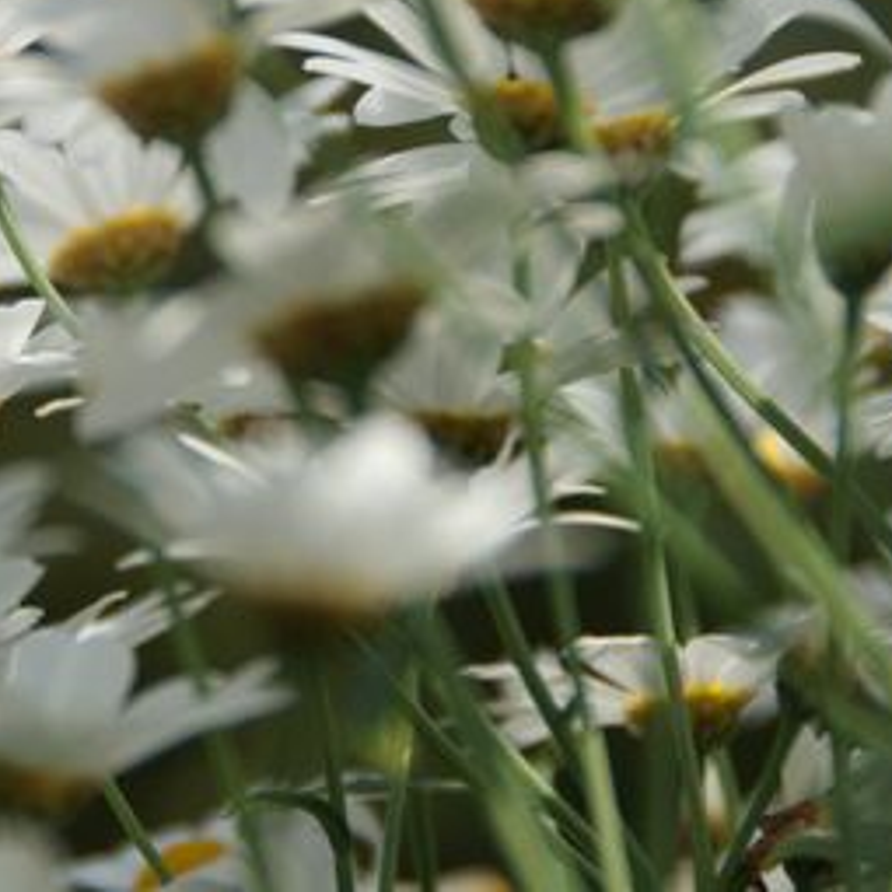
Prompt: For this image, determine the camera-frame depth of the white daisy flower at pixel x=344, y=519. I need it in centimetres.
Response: The camera is 39.4 centimetres from the white daisy flower at pixel x=344, y=519.

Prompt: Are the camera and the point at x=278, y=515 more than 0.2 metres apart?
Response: Yep

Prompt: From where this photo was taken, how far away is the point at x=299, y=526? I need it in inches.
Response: 15.6 inches from the camera.

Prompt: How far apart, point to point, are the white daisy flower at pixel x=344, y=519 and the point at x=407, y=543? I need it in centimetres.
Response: Roughly 0.6 centimetres in a straight line.

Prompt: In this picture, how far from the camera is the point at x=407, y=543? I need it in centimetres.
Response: About 39.3 centimetres from the camera.

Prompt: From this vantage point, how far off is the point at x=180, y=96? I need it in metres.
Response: I'd estimate 0.445 metres.

